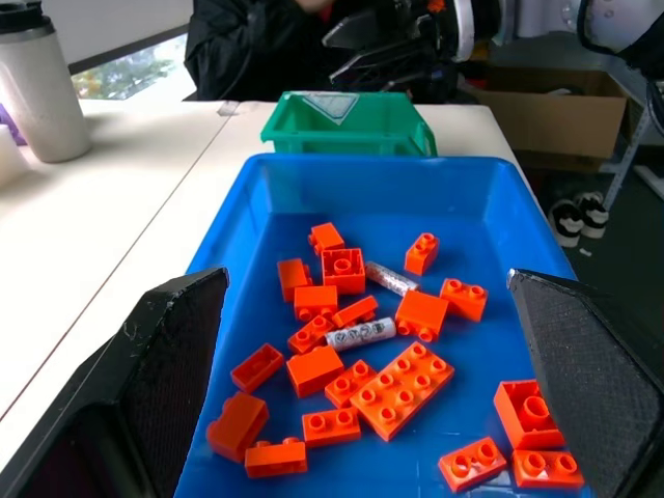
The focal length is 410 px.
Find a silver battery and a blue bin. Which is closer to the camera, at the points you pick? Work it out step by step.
Silver battery: pixel (377, 331), depth: about 26.0 cm
Blue bin: pixel (492, 244), depth: about 33.8 cm
Depths: 26.0 < 33.8
Closer to the camera: silver battery
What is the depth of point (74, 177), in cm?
46.8
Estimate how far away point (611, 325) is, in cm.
6.5
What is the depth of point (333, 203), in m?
0.378
